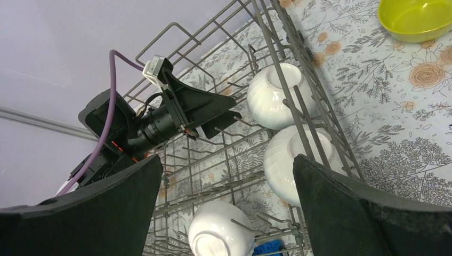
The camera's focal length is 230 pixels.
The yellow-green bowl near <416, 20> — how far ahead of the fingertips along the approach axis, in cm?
28.5 centimeters.
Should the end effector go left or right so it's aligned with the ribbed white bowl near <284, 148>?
Right.
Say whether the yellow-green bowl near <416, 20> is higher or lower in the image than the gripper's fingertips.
Higher.
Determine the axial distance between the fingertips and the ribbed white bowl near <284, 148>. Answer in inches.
3.7 inches.
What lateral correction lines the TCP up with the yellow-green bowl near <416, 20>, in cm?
Right 29.9 centimeters.
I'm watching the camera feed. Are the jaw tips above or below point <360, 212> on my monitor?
Above.
